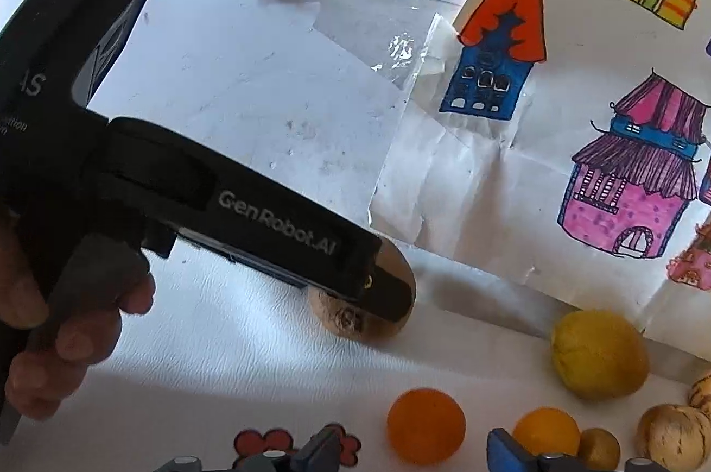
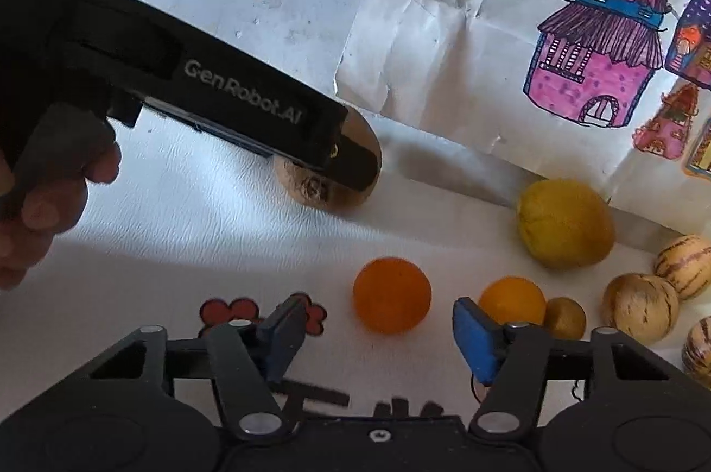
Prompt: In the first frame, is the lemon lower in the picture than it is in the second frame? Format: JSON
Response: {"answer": "yes"}

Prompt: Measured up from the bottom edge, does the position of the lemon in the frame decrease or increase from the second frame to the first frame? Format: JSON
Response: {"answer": "decrease"}

